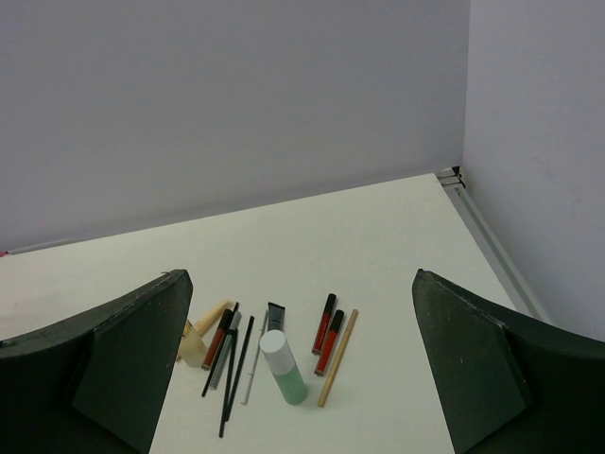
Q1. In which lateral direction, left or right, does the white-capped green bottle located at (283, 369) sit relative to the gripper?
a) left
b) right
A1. a

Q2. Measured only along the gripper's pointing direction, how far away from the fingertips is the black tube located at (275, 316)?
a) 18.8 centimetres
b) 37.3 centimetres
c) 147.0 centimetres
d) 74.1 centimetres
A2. a

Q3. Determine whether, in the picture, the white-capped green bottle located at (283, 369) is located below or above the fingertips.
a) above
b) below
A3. b

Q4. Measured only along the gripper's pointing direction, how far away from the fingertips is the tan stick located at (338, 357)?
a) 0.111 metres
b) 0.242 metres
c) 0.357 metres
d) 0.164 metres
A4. a

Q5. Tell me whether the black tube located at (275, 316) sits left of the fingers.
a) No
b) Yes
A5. b

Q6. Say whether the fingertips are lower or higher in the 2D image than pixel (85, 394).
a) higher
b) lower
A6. a

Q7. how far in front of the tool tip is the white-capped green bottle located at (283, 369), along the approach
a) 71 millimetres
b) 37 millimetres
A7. a

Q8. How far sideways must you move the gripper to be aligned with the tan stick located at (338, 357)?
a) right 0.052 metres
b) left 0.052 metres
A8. a

